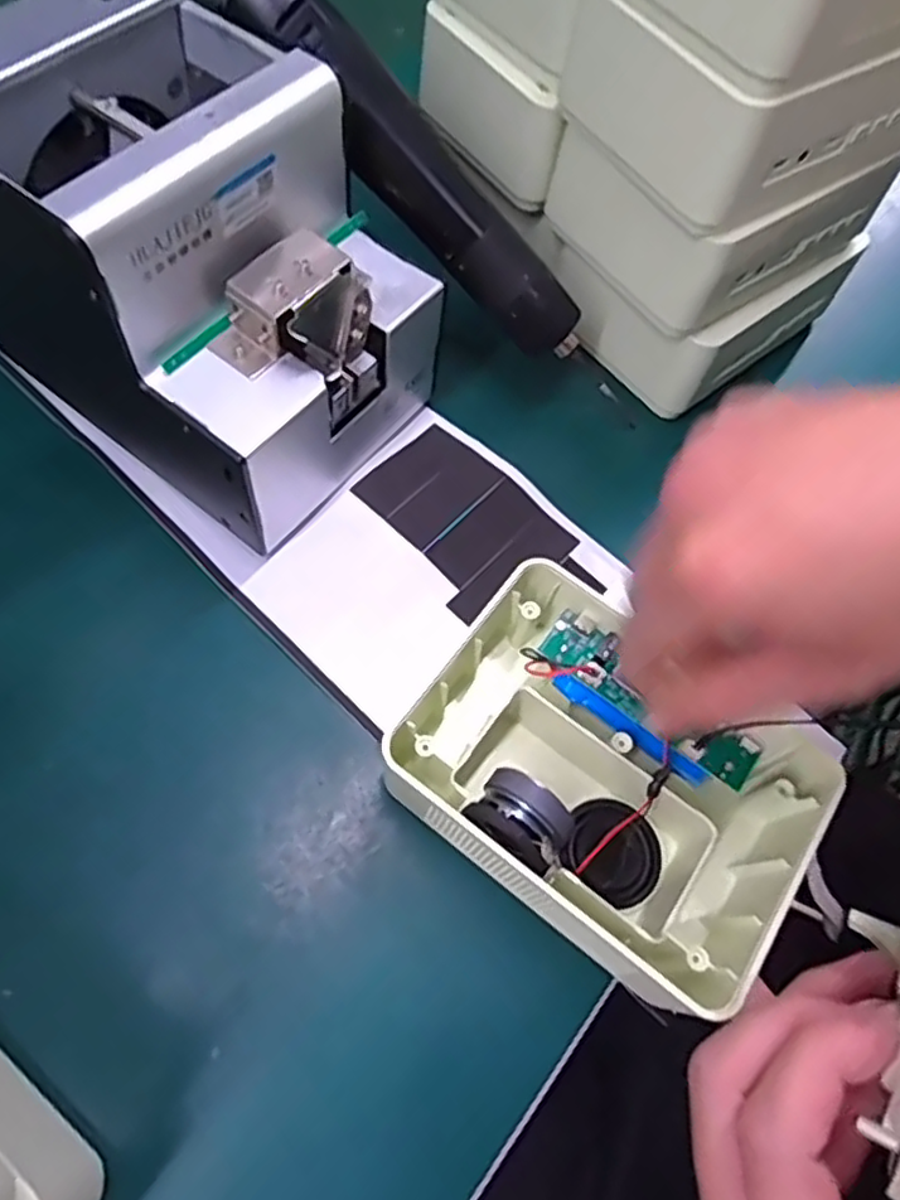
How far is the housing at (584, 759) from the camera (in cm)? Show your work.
Edge pixels: (418, 698), (783, 924)
Physical size ≈ 16.5 cm
Size in pixels = √((783 − 418)² + (924 − 698)²) = 429 px
Focal length ≈ 770 px
Depth = focal length × physical size / size in pixels = 770 × 16.5 / 429 = 29.6 cm
